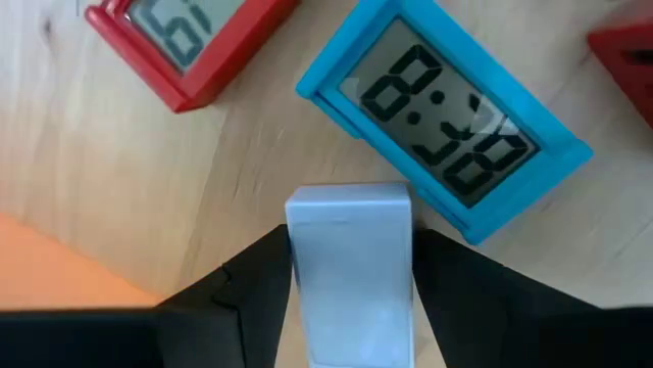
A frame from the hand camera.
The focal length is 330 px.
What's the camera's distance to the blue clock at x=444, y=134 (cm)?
7.4 cm

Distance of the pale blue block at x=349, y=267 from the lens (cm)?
8.8 cm

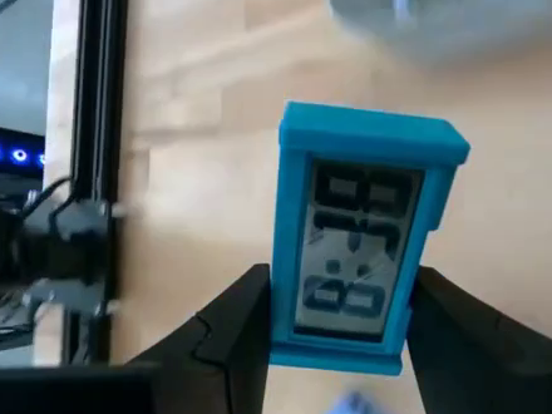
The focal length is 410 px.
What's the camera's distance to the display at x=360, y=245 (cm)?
8.4 cm

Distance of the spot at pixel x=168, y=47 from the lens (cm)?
43.6 cm

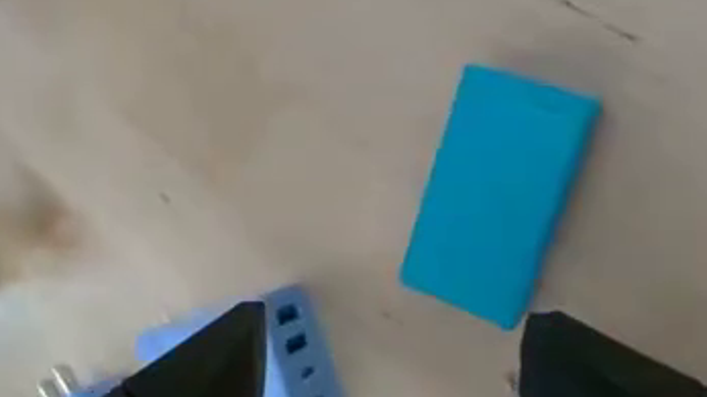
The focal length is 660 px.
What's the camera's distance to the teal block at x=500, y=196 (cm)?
16.5 cm

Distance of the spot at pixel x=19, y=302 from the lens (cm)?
28.4 cm

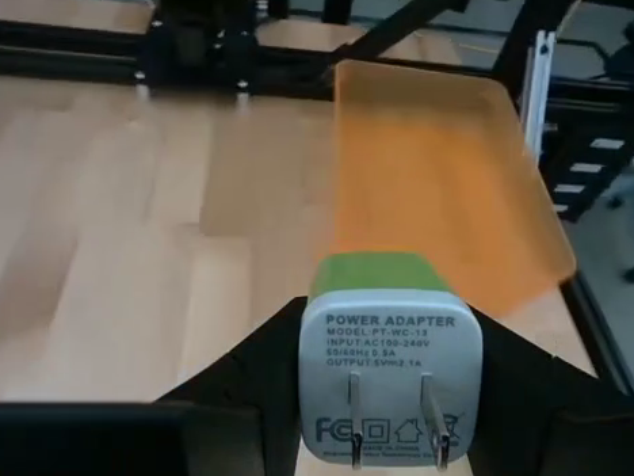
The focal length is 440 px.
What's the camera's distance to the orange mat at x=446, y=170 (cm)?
47.3 cm

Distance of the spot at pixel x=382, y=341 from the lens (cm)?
7.6 cm

